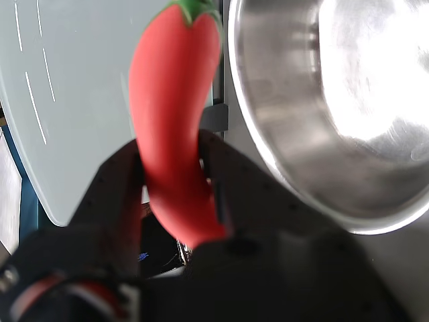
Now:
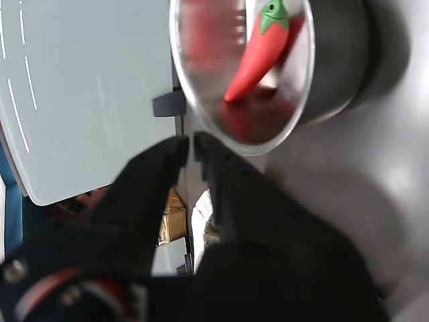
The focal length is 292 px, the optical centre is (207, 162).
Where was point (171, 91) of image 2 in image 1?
[211, 104]
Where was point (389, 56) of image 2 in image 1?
out of view
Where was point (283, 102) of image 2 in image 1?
[359, 143]
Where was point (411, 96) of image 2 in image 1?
out of view
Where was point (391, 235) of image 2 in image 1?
out of view
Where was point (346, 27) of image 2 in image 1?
out of view
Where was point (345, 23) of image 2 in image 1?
out of view
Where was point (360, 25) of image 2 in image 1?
out of view
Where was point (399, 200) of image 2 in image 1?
out of view
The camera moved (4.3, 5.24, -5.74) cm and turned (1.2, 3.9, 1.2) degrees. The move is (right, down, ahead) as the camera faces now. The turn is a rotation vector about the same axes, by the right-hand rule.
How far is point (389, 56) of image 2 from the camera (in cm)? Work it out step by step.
In image 1: out of view, so can't triangulate
Estimated depth ≈ 18.9 cm
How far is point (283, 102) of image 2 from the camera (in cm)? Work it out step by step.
In image 1: (359, 143)
Lens distortion: too large to triangulate
Estimated depth ≈ 31.6 cm
